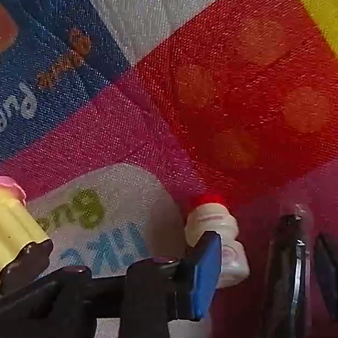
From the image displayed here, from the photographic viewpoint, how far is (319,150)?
0.20 metres

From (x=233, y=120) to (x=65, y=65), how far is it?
11.5 centimetres

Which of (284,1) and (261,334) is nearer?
(261,334)

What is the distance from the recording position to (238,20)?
0.619 feet

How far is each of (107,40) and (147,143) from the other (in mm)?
65

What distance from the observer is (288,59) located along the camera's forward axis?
7.33 inches

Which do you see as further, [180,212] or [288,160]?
[180,212]

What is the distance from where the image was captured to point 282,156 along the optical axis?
0.679 ft

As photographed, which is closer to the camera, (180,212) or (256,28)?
(256,28)

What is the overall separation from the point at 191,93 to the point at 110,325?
0.413 feet

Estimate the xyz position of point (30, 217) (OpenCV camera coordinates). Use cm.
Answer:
(-7.3, 2.5, 20.5)

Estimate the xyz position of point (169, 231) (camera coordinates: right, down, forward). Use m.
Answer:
(-0.001, 0.034, 0.222)

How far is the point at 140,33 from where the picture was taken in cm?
21.6

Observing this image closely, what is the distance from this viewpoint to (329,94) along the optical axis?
184mm

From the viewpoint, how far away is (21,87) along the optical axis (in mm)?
268

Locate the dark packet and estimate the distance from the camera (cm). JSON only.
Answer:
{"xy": [287, 268], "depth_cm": 17.3}

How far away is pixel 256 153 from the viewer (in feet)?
0.70

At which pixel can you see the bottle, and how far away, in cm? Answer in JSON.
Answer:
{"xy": [213, 220], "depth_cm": 19.4}

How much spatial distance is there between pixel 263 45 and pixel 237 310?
131 mm
